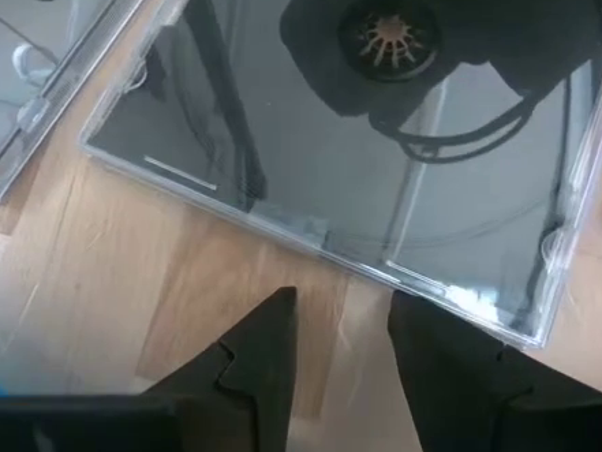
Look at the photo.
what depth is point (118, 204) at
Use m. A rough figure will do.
Depth: 0.11 m.
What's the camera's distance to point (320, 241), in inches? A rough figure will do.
Estimated at 4 in.
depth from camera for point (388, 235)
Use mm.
It's 106 mm away.
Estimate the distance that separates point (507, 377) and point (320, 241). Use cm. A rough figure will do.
Close to 5 cm.
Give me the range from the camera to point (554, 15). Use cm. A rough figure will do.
About 12 cm from the camera.
